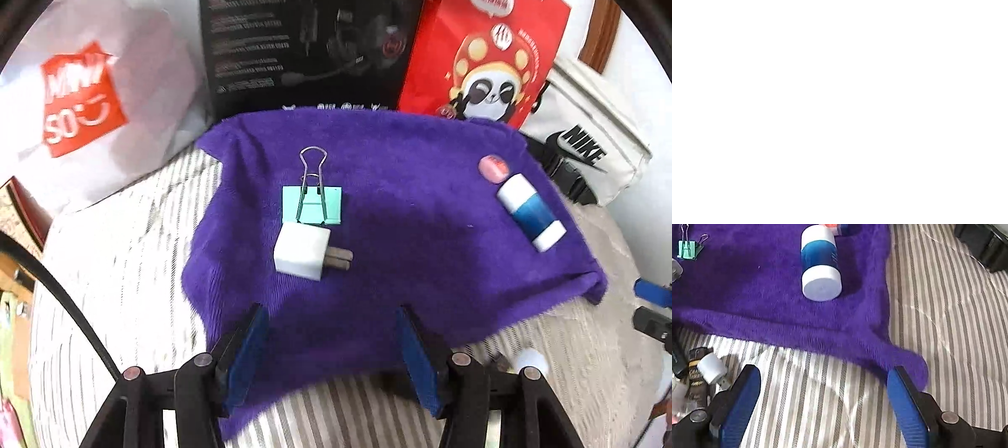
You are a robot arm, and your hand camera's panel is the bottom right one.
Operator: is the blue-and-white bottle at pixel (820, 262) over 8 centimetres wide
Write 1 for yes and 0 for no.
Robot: 0
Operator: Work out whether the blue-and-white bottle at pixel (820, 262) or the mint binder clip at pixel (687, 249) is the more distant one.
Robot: the mint binder clip
